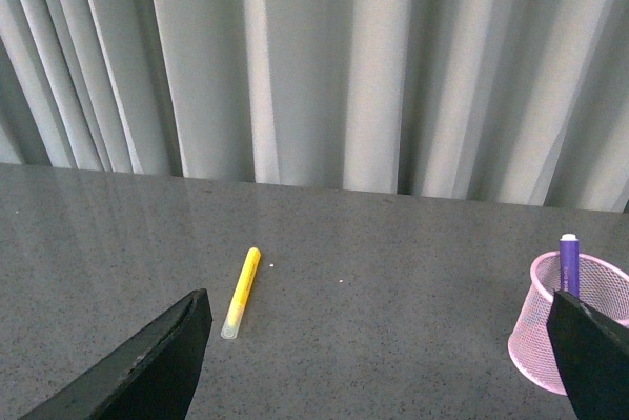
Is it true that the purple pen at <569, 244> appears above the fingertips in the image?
yes
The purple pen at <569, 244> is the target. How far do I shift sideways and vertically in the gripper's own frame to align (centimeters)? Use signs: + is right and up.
(+19.5, -13.2)
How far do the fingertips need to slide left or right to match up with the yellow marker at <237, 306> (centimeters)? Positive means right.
-11.0
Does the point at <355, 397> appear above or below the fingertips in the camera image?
below
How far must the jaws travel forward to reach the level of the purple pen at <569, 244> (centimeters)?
22.7
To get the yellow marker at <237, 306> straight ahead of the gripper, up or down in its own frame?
down
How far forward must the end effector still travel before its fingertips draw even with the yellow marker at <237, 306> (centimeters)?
24.9
